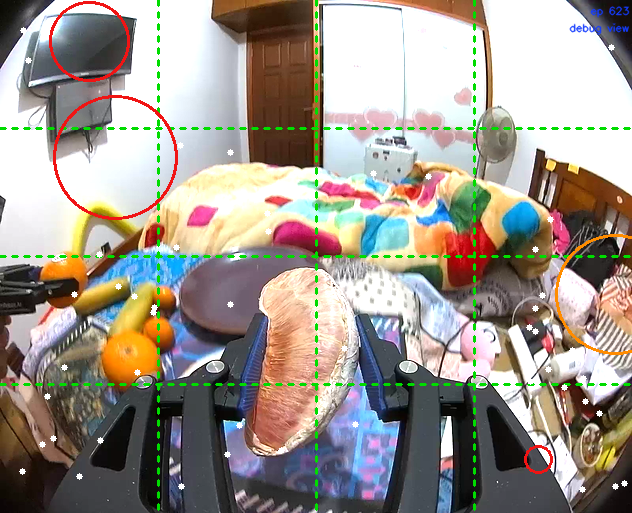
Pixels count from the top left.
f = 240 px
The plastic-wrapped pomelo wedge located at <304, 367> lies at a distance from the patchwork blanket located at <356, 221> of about 522 millimeters.
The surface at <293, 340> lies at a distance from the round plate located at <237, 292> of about 220 millimeters.
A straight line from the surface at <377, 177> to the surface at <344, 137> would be 535 millimeters long.
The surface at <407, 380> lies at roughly 68 millimeters from the camera.
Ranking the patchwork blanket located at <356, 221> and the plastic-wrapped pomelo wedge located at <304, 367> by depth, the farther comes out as the patchwork blanket.
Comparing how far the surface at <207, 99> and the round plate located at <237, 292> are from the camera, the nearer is the round plate located at <237, 292>.
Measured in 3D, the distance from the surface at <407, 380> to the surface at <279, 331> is 65 millimeters.
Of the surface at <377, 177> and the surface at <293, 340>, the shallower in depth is the surface at <293, 340>.
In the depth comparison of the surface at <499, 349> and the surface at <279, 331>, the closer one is the surface at <279, 331>.
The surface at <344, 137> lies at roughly 1859 millimeters from the camera.
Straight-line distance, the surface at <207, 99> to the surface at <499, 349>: 2581 millimeters.
